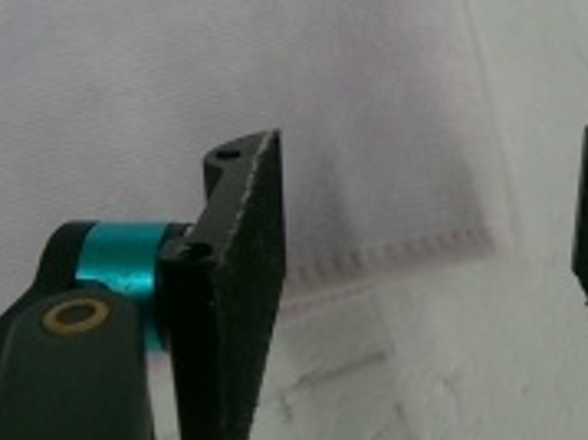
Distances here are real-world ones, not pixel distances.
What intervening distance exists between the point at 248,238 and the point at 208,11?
70 mm

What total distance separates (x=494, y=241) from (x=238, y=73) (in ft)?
0.203

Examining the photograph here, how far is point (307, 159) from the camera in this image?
14.2 cm

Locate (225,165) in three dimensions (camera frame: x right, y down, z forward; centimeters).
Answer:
(-0.9, -0.7, 9.4)

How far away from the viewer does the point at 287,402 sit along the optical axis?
5.73 inches

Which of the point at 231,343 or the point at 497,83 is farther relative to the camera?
the point at 497,83

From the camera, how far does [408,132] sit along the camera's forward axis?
14.2cm

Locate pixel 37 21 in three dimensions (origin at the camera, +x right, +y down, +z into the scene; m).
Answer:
(-0.049, -0.038, 0.139)

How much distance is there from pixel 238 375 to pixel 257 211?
21mm

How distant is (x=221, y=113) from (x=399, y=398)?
6.7 cm

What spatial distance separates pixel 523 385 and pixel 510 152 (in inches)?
1.88

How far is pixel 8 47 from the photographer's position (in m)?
0.139

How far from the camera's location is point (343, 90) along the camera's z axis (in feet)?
0.461

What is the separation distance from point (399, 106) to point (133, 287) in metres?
0.078

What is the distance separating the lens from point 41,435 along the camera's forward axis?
5.7 cm

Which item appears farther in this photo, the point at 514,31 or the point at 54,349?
the point at 514,31

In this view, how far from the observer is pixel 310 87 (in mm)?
140

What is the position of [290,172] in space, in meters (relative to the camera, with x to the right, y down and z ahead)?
(0.000, -0.010, 0.142)

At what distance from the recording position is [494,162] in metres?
0.143

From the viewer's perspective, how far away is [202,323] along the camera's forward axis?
0.245 ft

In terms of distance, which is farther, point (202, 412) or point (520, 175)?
point (520, 175)
